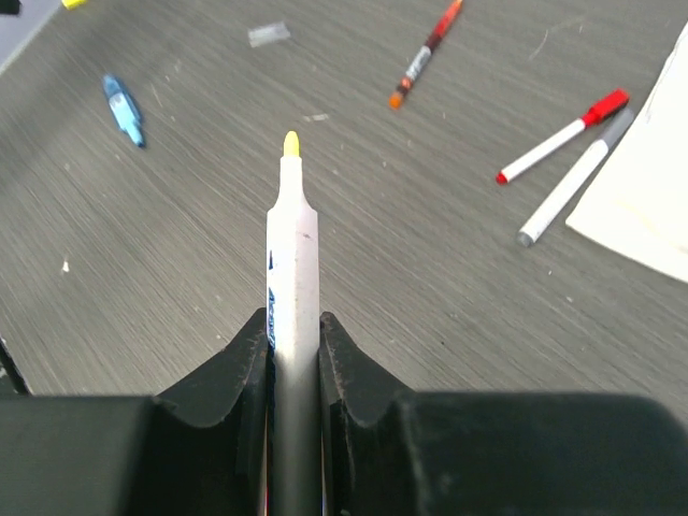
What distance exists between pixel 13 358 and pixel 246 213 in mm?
280

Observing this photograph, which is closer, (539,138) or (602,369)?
(602,369)

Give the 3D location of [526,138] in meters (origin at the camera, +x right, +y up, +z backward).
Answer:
(0.139, 0.092, -0.371)

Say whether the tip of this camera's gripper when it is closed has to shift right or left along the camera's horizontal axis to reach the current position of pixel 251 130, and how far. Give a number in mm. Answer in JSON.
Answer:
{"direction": "left", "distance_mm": 73}

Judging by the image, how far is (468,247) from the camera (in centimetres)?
35.5

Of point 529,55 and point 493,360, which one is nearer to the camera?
point 493,360

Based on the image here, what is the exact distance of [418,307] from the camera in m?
0.351

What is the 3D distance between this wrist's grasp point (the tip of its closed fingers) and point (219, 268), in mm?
272

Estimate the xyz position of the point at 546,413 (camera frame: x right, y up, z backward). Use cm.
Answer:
(1.4, -1.1, -3.4)

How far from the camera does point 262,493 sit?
0.319 ft

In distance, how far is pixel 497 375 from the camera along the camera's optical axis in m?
0.324

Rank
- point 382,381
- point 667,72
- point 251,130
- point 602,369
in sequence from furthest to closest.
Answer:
point 251,130
point 667,72
point 602,369
point 382,381

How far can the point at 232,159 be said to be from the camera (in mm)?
435

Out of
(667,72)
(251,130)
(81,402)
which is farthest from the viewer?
(251,130)

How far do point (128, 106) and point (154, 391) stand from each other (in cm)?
29.8

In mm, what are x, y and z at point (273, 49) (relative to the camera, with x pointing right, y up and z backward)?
(-71, 209, -464)

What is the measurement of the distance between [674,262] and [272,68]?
368 mm

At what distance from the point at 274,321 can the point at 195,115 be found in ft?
1.358

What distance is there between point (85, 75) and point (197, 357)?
0.384 meters

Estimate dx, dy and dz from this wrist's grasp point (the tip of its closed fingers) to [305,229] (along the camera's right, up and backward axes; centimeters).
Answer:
(0.7, 2.7, 3.6)

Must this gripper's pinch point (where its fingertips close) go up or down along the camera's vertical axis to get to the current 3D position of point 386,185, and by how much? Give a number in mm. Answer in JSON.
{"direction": "up", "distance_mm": 79}

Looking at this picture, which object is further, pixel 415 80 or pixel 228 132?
pixel 228 132

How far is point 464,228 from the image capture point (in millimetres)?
361

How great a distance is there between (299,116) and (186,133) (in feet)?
0.399

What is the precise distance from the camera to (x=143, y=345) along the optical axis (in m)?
0.398

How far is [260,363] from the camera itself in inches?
3.85

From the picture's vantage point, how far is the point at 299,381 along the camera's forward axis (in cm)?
10.3
